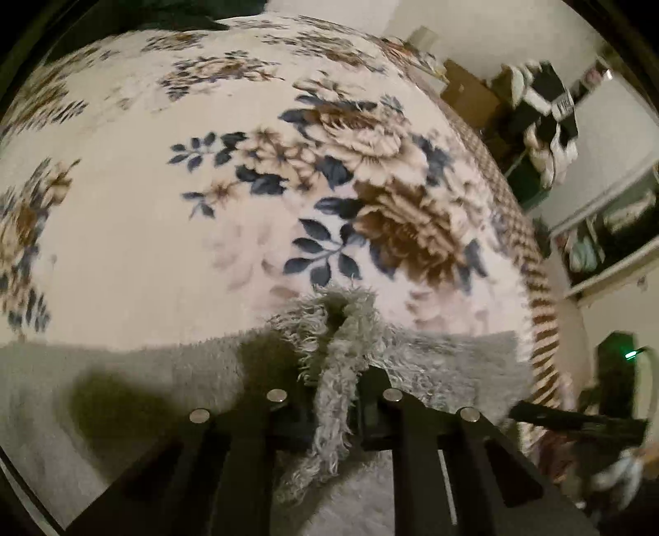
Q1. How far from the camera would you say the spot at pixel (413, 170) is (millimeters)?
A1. 322mm

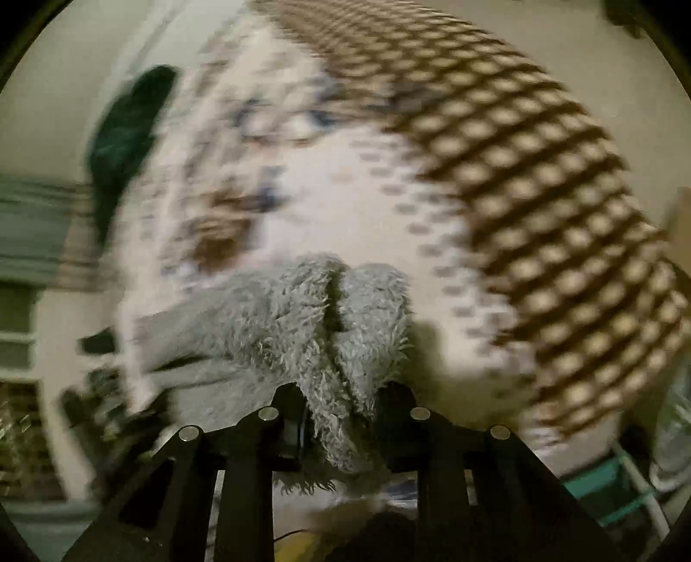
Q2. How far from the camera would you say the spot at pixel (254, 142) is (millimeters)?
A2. 358mm

